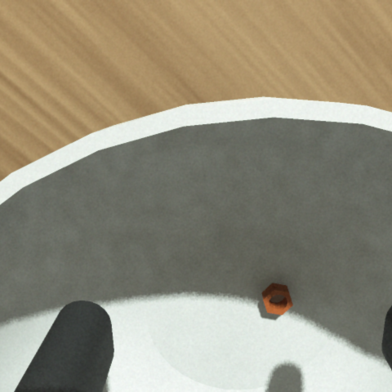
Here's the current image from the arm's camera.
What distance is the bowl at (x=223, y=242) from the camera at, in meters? 0.156 m
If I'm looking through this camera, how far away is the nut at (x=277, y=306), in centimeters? 16.1 cm
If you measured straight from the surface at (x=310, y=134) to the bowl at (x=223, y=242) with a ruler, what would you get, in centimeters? 6.0 cm
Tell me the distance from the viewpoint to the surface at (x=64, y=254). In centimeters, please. 13.7 cm
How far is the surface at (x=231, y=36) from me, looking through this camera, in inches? 5.4 in
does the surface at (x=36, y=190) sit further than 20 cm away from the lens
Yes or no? no
